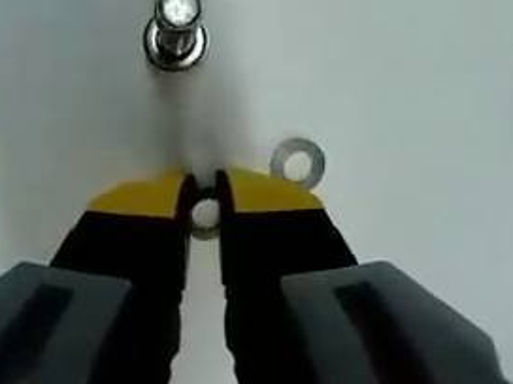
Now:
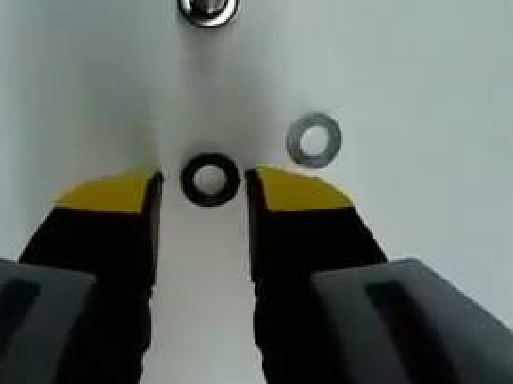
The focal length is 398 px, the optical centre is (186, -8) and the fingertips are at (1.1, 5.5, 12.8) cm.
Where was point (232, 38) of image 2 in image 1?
[204, 72]
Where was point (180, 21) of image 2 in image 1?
[148, 64]
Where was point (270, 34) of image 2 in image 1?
[241, 63]
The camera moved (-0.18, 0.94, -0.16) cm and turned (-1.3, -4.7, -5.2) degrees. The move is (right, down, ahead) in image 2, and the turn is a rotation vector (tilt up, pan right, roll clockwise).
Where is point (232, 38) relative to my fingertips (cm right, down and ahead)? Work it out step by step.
Same point in image 1: (204, 72)
Lens distortion: small
With the camera's turn undone = (204, 72) rotated by (1.3, 4.7, 5.2) degrees = (230, 66)
Disparity in y = 66 - 38 = 28 px
Pixels from centre = 66 - (-8) = 74 px
Depth = (focal length · move down - pixels from centre · move ahead) / disparity = (398 · 0.94 - 74 · (-0.16)) / 28 = (374.12 - (-11.84)) / 28 = 385.96 / 28 = 13.8 cm
Right of the camera = (x - centre x) · depth / focal length = (232 - 186) · 13.8 / 398 = 1.6 cm
Down from the camera = (y - centre y) · depth / focal length = (38 - (-8)) · 13.8 / 398 = 1.6 cm
Offset = (right, down, depth) - fingertips = (1.6, 1.6, 13.8) - (1.1, 5.5, 12.8) = (0.5, -3.9, 1.0) cm
Between the fingers? no
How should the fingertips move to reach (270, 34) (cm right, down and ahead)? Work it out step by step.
Same point in image 1: (241, 63)
Lens distortion: small
With the camera's turn undone = (241, 63) rotated by (1.3, 4.7, 5.2) degrees = (268, 61)
Disparity in y = 61 - 34 = 27 px
Pixels from centre = 61 - (-8) = 69 px
Depth = (focal length · move down - pixels from centre · move ahead) / disparity = (398 · 0.94 - 69 · (-0.16)) / 27 = (374.12 - (-11.04)) / 27 = 385.16 / 27 = 14.3 cm
Right of the camera = (x - centre x) · depth / focal length = (270 - 186) · 14.3 / 398 = 3.0 cm
Down from the camera = (y - centre y) · depth / focal length = (34 - (-8)) · 14.3 / 398 = 1.5 cm
Offset = (right, down, depth) - fingertips = (3.0, 1.5, 14.3) - (1.1, 5.5, 12.8) = (1.9, -4.0, 1.5) cm
Between the fingers? no
